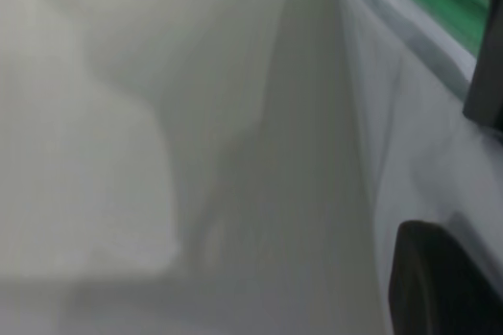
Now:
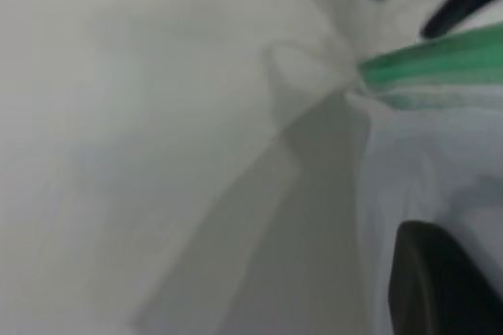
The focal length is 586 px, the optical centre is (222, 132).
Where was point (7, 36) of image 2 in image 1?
out of view
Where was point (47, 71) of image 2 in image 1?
out of view
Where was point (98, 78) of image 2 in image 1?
out of view
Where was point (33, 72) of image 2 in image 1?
out of view
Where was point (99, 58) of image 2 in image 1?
out of view
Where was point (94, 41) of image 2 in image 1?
out of view
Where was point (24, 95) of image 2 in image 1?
out of view
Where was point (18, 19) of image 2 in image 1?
out of view
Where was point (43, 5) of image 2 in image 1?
out of view
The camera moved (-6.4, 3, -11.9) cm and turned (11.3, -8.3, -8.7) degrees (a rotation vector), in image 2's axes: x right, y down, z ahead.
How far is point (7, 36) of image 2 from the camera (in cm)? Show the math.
Same point in image 1: out of view, so can't triangulate
Depth ≈ 33.1 cm
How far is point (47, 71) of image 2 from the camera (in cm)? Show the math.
Same point in image 1: out of view, so can't triangulate
Depth ≈ 32.8 cm
